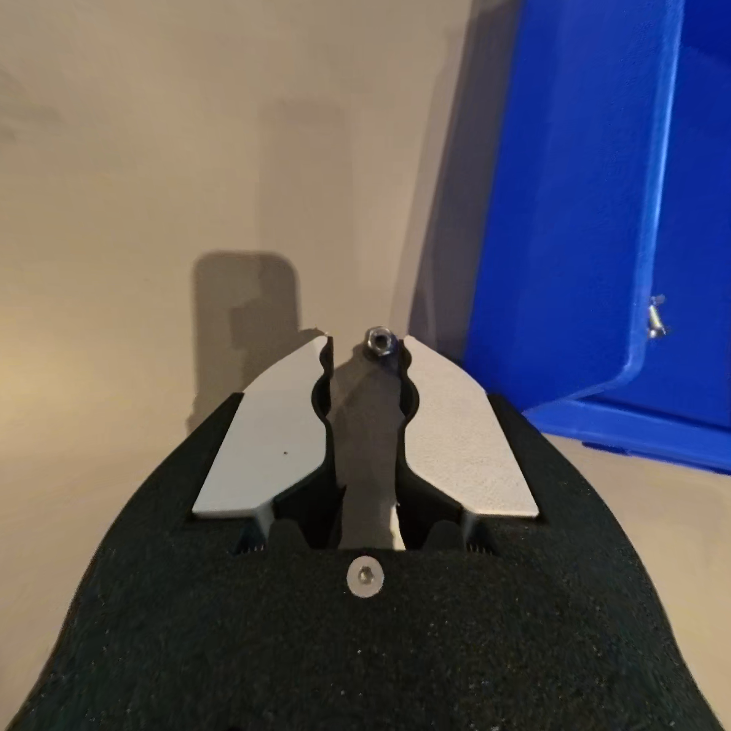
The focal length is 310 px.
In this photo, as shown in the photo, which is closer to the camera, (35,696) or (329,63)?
(35,696)

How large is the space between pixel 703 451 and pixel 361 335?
0.517 ft

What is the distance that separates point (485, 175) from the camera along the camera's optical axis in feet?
0.599

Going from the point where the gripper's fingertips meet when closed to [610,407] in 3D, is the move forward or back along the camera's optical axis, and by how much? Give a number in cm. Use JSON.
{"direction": "back", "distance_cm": 1.9}

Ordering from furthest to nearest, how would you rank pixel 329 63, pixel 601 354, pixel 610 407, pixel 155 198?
pixel 329 63 > pixel 155 198 > pixel 610 407 > pixel 601 354

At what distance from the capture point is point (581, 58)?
0.109 meters

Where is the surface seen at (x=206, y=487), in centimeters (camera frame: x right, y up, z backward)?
(-3.4, -2.6, -6.6)

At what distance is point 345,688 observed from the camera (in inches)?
1.50

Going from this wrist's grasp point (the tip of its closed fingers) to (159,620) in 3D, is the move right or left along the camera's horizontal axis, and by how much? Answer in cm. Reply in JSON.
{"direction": "left", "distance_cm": 2.9}

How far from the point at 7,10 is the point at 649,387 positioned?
39.1 cm

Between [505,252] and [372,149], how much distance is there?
9.7 cm

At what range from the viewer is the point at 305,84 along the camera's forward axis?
168 millimetres

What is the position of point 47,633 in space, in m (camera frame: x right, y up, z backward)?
(-0.132, -0.111, -0.127)

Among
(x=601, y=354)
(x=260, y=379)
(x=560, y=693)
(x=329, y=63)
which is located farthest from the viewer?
(x=329, y=63)

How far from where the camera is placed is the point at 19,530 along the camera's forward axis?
0.129 meters

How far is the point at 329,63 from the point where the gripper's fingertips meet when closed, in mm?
162

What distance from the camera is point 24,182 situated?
0.459ft

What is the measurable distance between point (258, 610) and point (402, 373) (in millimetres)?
85

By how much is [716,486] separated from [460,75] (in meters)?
0.298

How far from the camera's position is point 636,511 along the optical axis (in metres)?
0.180

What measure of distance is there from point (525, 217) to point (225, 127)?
15.5 centimetres

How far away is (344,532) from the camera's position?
5.98 inches

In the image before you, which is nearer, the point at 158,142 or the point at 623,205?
the point at 623,205

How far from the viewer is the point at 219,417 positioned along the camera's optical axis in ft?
0.277

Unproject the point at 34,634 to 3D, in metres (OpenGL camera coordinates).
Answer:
(-0.137, -0.111, -0.127)

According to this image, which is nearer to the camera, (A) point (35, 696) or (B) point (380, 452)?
(A) point (35, 696)

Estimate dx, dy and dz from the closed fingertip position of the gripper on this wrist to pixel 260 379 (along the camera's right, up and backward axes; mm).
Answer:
(-34, -15, 44)
